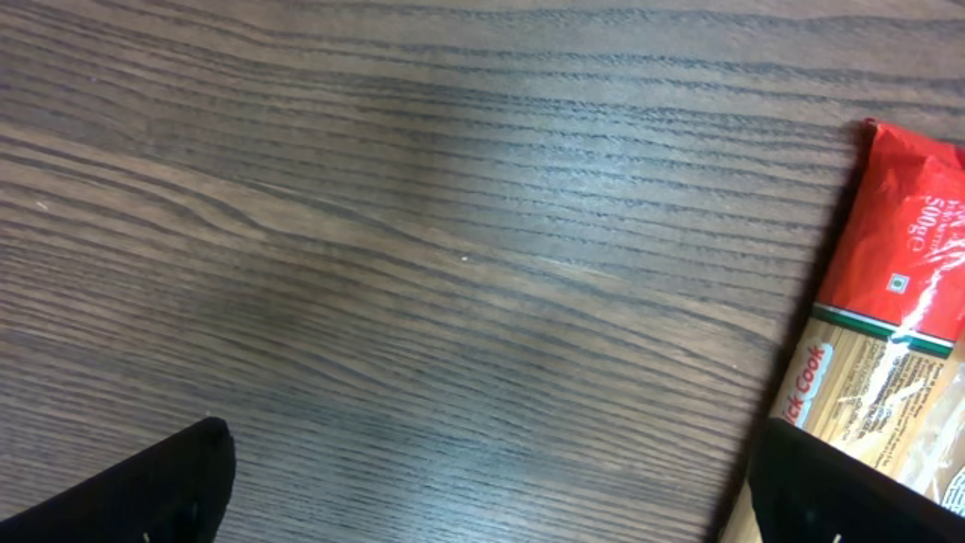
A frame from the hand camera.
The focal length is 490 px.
Give the depth of the pasta package relative to the camera.
(A) 167 millimeters
(B) 295 millimeters
(C) 94 millimeters
Answer: A
left or right of the gripper, the pasta package?
(A) left
(B) right
Answer: B
